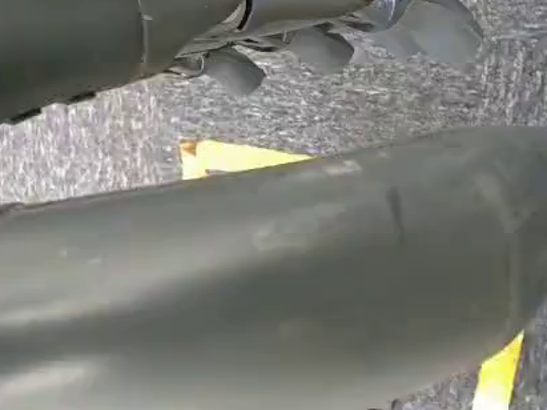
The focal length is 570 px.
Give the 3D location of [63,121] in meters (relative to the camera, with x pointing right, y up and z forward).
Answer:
(-0.382, 0.153, 1.075)

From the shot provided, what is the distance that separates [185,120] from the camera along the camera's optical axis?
0.92 meters

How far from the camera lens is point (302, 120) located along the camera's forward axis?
802 mm

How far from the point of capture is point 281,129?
824mm

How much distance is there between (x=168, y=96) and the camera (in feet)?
3.03

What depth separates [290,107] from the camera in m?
0.81

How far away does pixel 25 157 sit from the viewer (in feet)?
3.80

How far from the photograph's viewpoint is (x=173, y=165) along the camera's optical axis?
3.120ft

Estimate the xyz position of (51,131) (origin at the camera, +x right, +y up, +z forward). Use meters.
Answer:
(-0.413, 0.138, 1.099)

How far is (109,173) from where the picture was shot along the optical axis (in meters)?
1.04

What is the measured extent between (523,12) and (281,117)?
350 mm

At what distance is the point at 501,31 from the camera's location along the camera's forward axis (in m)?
0.64

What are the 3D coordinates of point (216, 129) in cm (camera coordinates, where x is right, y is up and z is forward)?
(-8.6, 11.6, 88.7)

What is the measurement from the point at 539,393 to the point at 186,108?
0.65 m

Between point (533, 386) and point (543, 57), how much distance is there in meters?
0.41
